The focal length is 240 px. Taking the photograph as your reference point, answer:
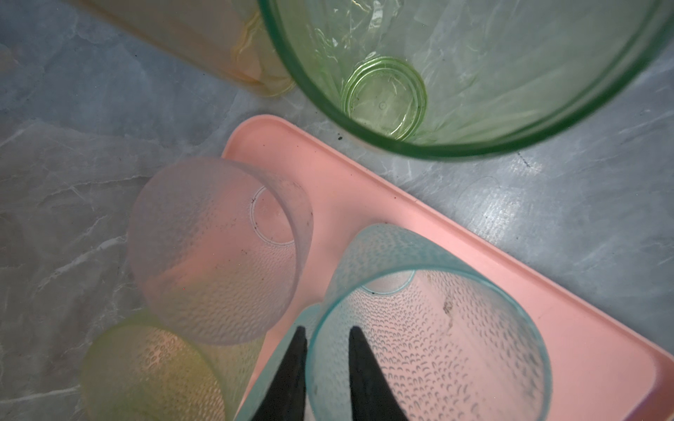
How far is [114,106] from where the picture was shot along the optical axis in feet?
0.667

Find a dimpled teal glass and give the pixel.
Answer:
(430,328)

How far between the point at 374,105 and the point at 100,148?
0.241 meters

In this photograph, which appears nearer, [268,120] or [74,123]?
[268,120]

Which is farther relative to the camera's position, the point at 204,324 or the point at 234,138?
the point at 234,138

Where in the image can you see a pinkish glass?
[219, 252]

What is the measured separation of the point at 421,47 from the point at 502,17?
55mm

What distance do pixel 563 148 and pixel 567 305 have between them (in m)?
0.112

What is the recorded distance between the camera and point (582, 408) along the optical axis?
19.1 centimetres

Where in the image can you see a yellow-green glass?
(153, 372)

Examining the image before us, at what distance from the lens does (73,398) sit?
0.826 ft

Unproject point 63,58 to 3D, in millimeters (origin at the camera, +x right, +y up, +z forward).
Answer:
(-229, 119, 203)

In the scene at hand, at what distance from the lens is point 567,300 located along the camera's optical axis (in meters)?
0.181

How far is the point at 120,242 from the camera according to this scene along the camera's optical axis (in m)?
0.220

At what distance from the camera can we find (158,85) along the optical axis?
196mm

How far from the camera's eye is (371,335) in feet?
0.458

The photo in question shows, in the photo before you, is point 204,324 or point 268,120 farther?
point 268,120

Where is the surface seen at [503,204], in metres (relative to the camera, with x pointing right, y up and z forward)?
(0.133, 0.002, 0.179)

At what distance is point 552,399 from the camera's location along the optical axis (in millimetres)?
192

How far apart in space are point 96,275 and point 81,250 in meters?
0.025
